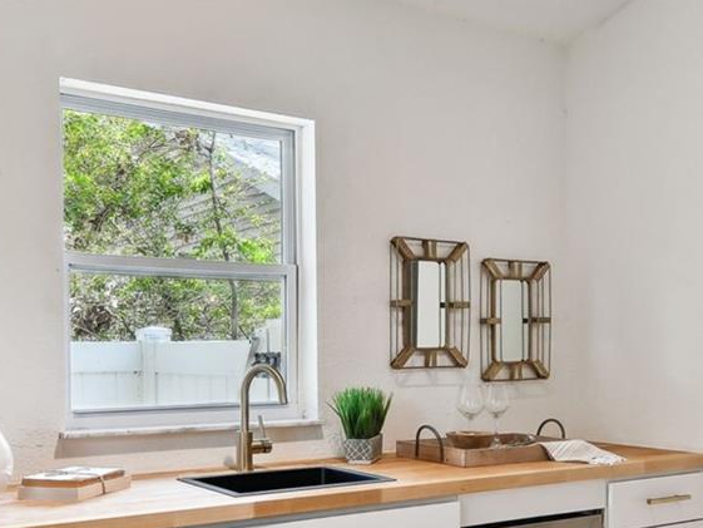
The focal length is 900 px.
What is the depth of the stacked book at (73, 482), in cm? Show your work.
Edges: (18, 493), (130, 476)
True span ≈ 26.7 cm
Apparent span = √((130 - 18)² + (493 - 476)²) = 113 px
Distance = focal length × true span / apparent span = 900 × 26.7 / 113 = 212.7 cm
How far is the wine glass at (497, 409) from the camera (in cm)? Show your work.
Edges: (488, 382), (497, 435)
True span ≈ 18.1 cm
Apparent span = √((497 - 488)² + (435 - 382)²) = 54 px
Distance = focal length × true span / apparent span = 900 × 18.1 / 54 = 301.7 cm
